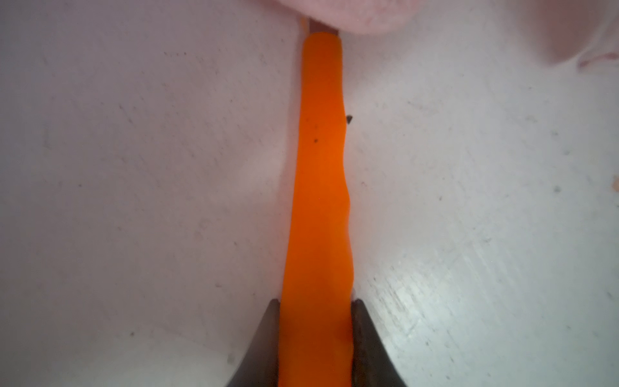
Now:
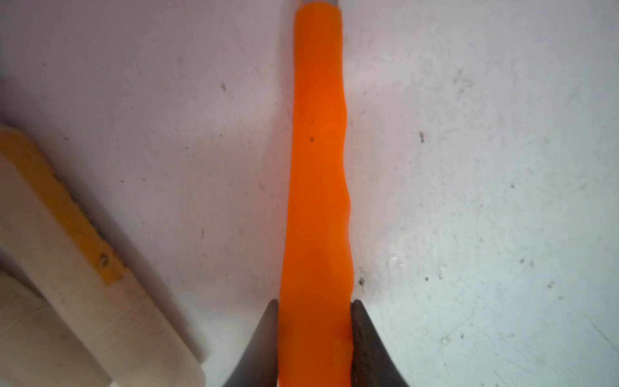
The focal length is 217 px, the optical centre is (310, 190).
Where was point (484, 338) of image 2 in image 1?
out of view
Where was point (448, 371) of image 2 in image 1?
out of view
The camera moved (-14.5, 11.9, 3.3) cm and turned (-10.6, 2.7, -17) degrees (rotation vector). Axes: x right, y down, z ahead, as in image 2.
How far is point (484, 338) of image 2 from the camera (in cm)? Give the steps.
Same point in image 1: out of view, so can't triangulate
Depth ≈ 10.8 cm
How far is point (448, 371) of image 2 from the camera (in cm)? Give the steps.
Same point in image 1: out of view, so can't triangulate
Depth ≈ 11.3 cm
